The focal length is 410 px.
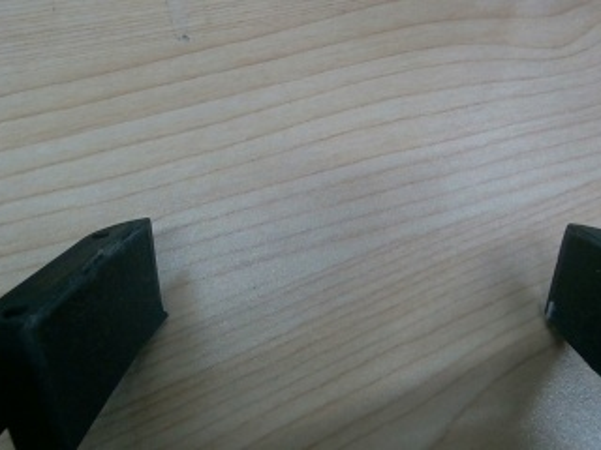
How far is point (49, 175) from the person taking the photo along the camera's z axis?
11.7cm

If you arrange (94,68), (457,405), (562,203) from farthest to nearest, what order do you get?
(94,68)
(562,203)
(457,405)

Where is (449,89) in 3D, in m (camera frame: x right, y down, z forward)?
(0.047, -0.043, 0.127)

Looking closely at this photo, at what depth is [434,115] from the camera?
0.123m

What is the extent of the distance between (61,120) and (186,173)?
0.044 metres

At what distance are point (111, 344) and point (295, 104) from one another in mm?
85

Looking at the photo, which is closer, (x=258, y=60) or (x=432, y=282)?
(x=432, y=282)

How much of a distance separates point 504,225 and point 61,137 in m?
0.128

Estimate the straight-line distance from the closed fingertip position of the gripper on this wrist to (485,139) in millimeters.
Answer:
53

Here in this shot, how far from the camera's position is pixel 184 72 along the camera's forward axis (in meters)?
0.132

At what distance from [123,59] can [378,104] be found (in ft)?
0.276

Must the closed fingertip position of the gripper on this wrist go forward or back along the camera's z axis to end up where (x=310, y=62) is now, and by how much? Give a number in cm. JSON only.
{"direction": "forward", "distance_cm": 2.0}

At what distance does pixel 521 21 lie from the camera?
5.47 inches

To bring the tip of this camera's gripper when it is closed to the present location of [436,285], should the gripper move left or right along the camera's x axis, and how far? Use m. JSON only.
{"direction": "right", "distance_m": 0.020}

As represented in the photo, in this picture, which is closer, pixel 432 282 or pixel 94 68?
pixel 432 282

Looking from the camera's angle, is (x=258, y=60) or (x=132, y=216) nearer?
(x=132, y=216)

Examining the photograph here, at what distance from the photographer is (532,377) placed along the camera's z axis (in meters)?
0.091

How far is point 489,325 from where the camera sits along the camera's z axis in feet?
0.315

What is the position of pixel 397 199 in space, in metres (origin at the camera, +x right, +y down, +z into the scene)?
(0.027, -0.007, 0.111)

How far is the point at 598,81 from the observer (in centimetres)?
12.7

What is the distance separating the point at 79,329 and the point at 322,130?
0.083 m

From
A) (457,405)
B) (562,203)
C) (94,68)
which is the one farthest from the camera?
(94,68)

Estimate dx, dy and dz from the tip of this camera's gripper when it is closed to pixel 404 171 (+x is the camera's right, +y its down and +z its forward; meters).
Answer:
(0.016, -0.023, 0.002)

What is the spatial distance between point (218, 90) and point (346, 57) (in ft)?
0.141

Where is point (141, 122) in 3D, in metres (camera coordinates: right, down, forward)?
(-0.047, -0.031, 0.124)

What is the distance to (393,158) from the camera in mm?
117

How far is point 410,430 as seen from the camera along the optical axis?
0.087 meters
